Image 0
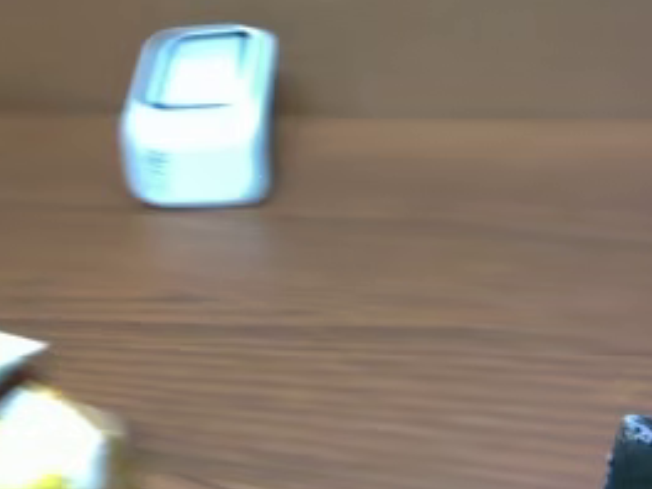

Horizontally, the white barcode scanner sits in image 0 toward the left.
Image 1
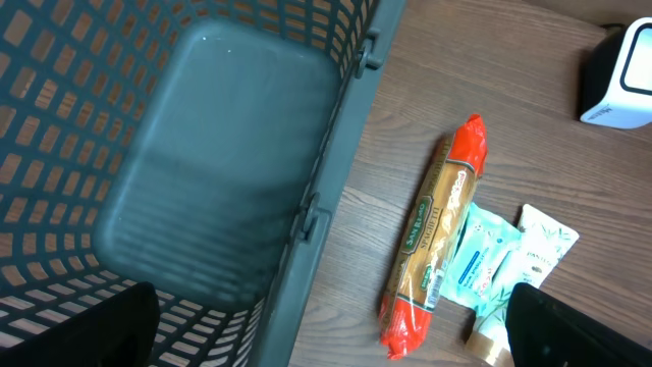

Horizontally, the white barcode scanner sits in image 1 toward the right.
